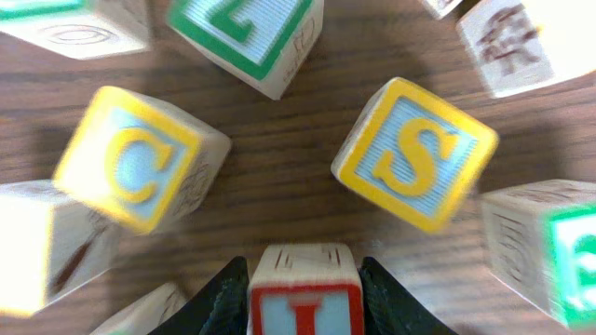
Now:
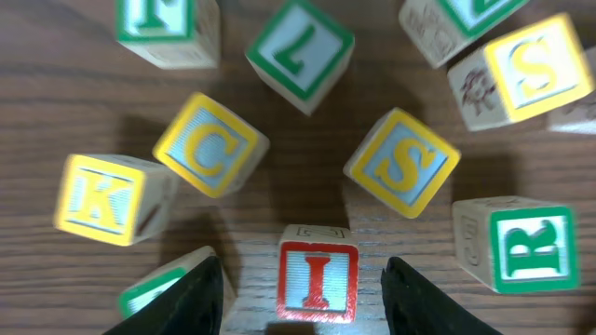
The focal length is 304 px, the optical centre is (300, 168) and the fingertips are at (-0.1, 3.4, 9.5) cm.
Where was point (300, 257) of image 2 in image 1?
[281, 305]
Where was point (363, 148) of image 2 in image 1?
[354, 139]
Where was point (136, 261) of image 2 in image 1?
[80, 312]
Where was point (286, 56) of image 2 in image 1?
[226, 16]
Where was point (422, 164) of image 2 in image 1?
[440, 153]
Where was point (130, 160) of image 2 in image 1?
[42, 187]
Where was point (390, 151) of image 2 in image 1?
[393, 139]
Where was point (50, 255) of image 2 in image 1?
out of view
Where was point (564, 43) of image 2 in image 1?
out of view
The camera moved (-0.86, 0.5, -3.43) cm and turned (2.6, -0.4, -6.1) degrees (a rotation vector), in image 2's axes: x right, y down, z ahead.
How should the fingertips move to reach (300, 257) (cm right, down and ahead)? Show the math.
Same point in image 1: (281, 305)
Lens distortion: small
Without the rotation = (281, 305) rotated by (-2.6, 0.4, 6.1) degrees = (267, 319)
Disparity in y = 319 − 257 = 62 px
Pixels from centre = 319 − 168 = 151 px
Depth = (focal length × move down − pixels from centre × move ahead) ÷ disparity = (304 × 0.5 − 151 × (-3.43)) ÷ 62 = (152 − (-517.93)) ÷ 62 = 669.93 ÷ 62 = 10.8 cm
Right of the camera = (x − centre x) × depth ÷ focal length = (300 − 300) × 10.8 ÷ 304 = 0.0 cm
Down from the camera = (y − centre y) × depth ÷ focal length = (257 − 168) × 10.8 ÷ 304 = 3.2 cm
From the fingertips = (right, down, depth) − fingertips = (0.0, 3.2, 10.8) − (-0.1, 3.4, 9.5) = (0.1, -0.2, 1.3) cm
Between the fingers? maybe
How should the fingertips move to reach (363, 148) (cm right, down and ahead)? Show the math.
Same point in image 1: (354, 139)
Lens distortion: small
Without the rotation = (354, 139) rotated by (-2.6, 0.4, 6.1) degrees = (358, 159)
Disparity in y = 159 − 148 = 11 px
Pixels from centre = 159 − 168 = -9 px
Depth = (focal length × move down − pixels from centre × move ahead) ÷ disparity = (304 × 0.5 − (-9) × (-3.43)) ÷ 11 = (152 − 30.87) ÷ 11 = 121.13 ÷ 11 = 11.0 cm
Right of the camera = (x − centre x) × depth ÷ focal length = (363 − 300) × 11.0 ÷ 304 = 2.3 cm
Down from the camera = (y − centre y) × depth ÷ focal length = (148 − 168) × 11.0 ÷ 304 = -0.7 cm
From the fingertips = (right, down, depth) − fingertips = (2.3, -0.7, 11.0) − (-0.1, 3.4, 9.5) = (2.4, -4.1, 1.5) cm
Between the fingers? no
